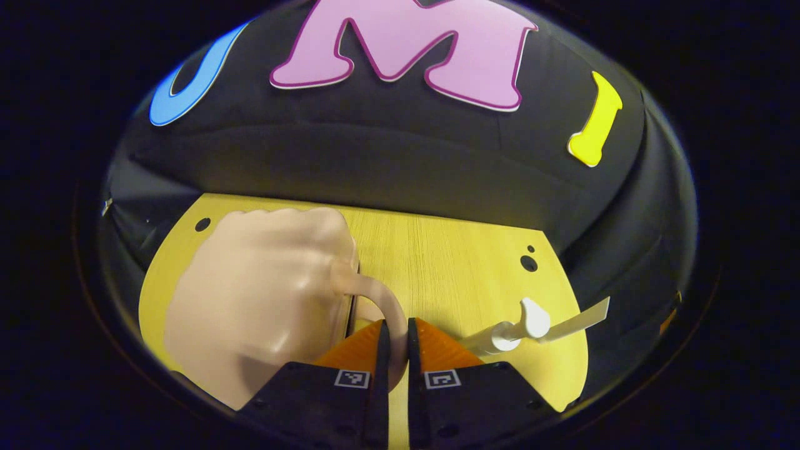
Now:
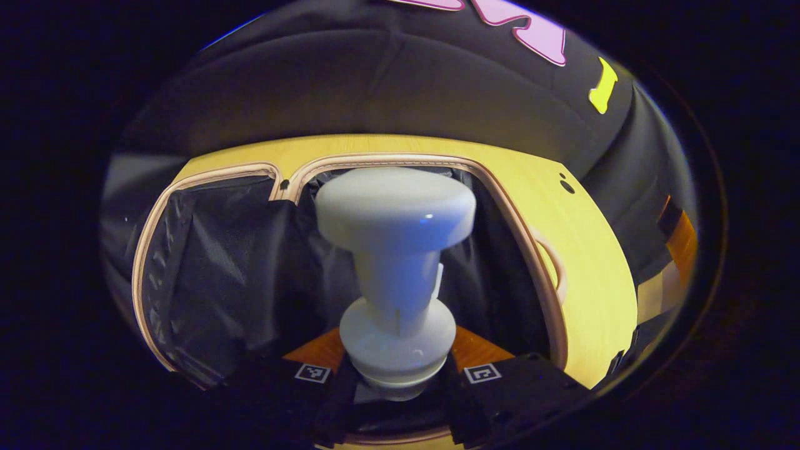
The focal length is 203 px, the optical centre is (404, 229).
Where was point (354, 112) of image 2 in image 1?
[309, 187]
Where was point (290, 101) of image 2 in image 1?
[264, 175]
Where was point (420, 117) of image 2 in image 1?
[361, 193]
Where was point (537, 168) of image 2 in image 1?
[493, 243]
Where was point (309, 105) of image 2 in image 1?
[277, 180]
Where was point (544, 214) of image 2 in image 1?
[464, 290]
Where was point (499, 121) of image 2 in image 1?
[440, 193]
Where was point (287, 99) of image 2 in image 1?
[262, 173]
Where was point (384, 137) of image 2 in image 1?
[336, 207]
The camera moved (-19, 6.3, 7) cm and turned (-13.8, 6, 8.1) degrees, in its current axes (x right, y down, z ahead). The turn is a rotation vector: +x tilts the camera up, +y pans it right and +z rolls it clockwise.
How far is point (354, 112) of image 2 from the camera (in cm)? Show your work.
Same point in image 1: (309, 187)
Lens distortion: too large to triangulate
Estimated depth ≈ 28.5 cm
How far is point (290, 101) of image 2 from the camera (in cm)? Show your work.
Same point in image 1: (264, 175)
Lens distortion: too large to triangulate
Estimated depth ≈ 21.9 cm
